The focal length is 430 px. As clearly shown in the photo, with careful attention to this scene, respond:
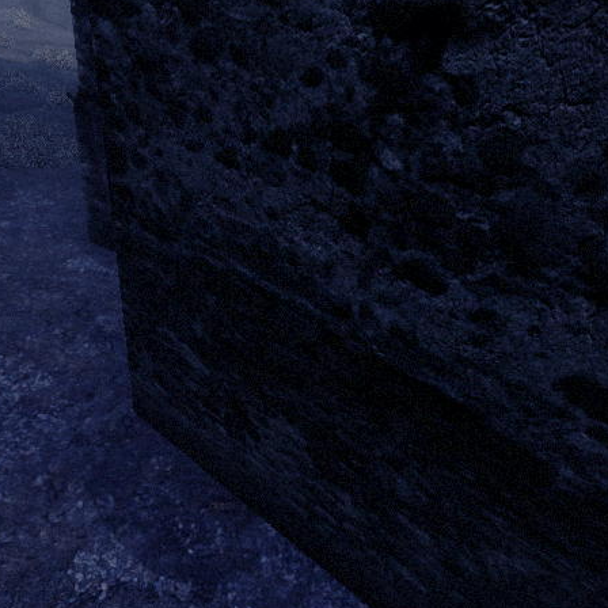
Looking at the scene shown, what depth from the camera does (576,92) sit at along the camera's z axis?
4.53ft

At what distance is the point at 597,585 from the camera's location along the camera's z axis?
1988 mm

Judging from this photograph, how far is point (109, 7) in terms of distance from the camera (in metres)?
2.66

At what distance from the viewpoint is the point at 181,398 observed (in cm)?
393

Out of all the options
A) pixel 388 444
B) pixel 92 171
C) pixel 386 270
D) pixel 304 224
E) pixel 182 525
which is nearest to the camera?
pixel 386 270

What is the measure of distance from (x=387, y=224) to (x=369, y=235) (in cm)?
11

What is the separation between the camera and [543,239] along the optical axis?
62.2 inches

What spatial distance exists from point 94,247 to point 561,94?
7284mm

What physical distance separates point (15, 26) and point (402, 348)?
27030 mm

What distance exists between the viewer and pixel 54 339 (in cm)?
548

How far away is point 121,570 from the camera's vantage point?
3434mm

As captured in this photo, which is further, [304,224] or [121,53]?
[121,53]

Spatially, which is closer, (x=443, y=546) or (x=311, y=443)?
(x=443, y=546)

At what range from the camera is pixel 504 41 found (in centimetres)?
146

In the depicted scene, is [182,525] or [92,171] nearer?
[182,525]

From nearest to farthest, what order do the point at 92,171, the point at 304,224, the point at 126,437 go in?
the point at 304,224
the point at 126,437
the point at 92,171

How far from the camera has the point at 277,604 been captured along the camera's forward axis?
336 cm

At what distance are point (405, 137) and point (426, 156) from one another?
122 mm

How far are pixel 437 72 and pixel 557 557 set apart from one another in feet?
7.70

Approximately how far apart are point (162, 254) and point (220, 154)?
1.05 meters

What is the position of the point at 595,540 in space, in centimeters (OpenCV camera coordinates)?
(139, 113, 190)

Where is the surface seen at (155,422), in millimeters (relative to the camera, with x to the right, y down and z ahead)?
(-1511, 1239, 4512)

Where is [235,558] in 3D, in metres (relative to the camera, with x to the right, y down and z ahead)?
(-0.57, 2.18, 3.61)
